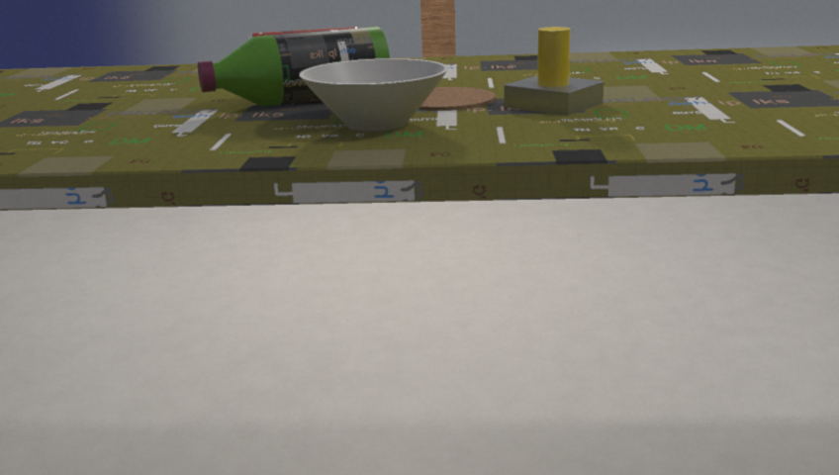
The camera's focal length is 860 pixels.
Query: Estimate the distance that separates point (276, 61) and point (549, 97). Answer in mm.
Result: around 267 mm
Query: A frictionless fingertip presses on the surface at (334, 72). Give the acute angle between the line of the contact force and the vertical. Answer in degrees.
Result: around 54 deg
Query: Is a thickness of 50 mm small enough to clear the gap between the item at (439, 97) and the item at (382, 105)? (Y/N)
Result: N
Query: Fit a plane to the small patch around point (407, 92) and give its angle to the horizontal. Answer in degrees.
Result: around 52 deg
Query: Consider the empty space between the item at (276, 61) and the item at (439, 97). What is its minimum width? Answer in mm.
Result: around 14 mm
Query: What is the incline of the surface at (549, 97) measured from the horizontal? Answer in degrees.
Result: around 90 deg
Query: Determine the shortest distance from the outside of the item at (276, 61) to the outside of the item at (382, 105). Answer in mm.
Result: around 38 mm
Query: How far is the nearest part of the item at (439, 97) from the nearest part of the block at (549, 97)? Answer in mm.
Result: around 20 mm
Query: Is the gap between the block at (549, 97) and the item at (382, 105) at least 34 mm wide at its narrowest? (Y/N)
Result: Y
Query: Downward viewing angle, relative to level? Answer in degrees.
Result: around 21 deg
